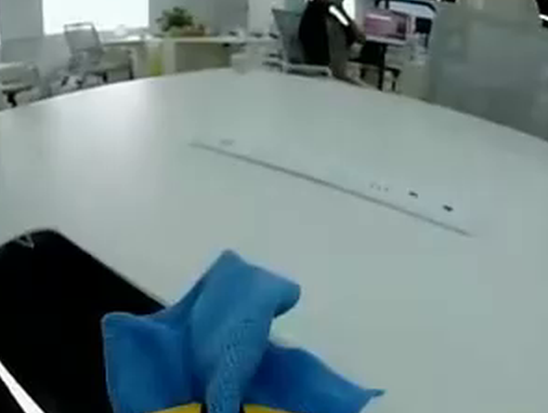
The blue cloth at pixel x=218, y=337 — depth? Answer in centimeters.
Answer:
12.5 cm
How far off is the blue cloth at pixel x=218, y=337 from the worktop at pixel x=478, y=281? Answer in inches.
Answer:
7.0 in
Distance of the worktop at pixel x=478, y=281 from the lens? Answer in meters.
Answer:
0.222 m
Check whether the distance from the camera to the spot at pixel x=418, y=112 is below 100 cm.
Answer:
yes
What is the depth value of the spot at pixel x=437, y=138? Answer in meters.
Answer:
0.538 m
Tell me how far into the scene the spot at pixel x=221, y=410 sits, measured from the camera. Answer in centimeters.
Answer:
9.9 cm
